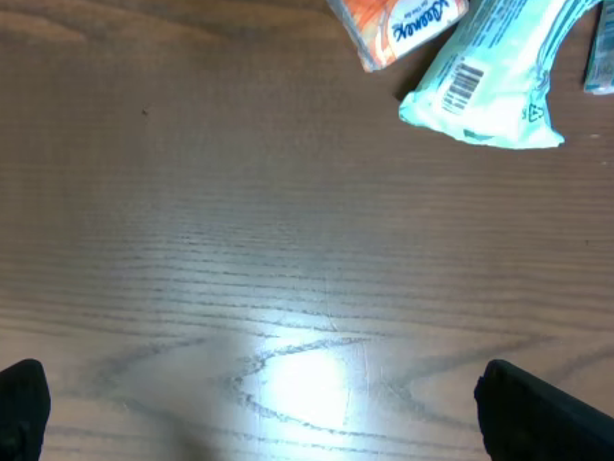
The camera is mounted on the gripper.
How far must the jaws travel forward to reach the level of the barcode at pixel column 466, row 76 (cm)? 15.7 cm
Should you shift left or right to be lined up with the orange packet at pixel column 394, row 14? right
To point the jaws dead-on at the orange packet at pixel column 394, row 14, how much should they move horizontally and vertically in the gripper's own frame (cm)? right by 6.4 cm, up by 7.2 cm
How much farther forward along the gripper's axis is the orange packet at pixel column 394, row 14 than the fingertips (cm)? 16.1 cm
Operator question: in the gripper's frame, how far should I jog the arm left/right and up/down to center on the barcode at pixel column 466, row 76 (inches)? right by 4.0 in, up by 1.8 in
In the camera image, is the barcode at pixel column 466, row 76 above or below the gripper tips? above
